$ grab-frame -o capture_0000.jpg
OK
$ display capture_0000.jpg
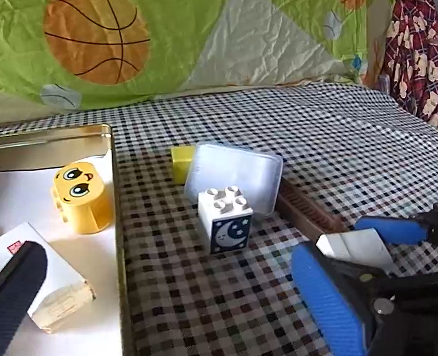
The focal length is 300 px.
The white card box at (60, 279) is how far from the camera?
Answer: 146 millimeters
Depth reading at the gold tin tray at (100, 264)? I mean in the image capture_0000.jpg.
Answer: 190 millimeters
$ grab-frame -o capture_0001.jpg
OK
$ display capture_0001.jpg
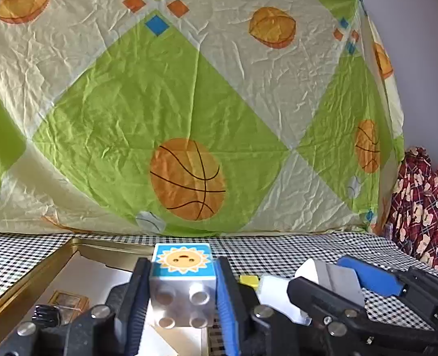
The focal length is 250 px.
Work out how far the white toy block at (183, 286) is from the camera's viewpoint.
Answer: 102 millimeters
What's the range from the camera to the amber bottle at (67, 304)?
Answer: 200 millimeters
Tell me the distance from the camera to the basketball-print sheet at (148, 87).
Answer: 423 millimeters
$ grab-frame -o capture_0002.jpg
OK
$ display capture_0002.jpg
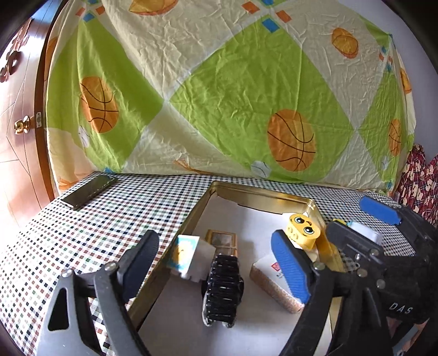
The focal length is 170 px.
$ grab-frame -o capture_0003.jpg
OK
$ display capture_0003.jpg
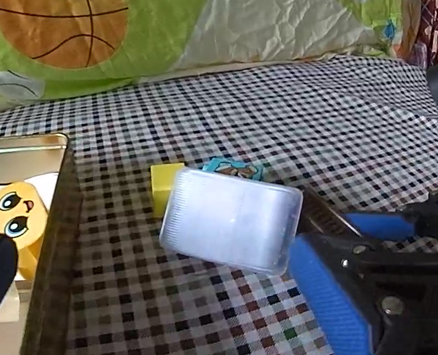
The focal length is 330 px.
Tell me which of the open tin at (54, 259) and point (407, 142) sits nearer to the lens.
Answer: the open tin at (54, 259)
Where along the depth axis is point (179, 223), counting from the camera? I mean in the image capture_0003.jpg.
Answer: 193 millimeters
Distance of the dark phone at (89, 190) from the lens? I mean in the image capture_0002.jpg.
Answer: 318 millimeters
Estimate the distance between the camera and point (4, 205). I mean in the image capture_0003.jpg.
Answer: 174 millimeters
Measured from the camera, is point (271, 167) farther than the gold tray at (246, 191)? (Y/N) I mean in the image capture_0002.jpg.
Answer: Y
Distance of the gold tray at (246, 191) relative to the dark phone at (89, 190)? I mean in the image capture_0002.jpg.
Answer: 357 millimeters
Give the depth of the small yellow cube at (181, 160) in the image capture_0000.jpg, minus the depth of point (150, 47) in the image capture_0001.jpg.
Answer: -137 millimeters
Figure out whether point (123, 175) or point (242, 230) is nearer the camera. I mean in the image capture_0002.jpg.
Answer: point (242, 230)
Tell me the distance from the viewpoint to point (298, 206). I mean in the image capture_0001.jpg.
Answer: 580 millimeters
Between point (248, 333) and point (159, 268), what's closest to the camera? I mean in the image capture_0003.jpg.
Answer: point (248, 333)
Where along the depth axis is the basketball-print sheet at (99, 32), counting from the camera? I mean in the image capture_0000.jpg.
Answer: 352 millimeters
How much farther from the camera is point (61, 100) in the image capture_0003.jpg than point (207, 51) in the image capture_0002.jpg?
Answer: 98 millimeters
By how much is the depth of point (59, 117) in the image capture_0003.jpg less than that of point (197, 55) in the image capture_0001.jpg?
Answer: 111 millimeters
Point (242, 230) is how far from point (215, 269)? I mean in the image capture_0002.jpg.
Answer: 126 millimeters
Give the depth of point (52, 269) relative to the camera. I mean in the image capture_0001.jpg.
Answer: 248 millimeters
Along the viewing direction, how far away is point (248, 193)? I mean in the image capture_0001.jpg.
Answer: 526 millimeters
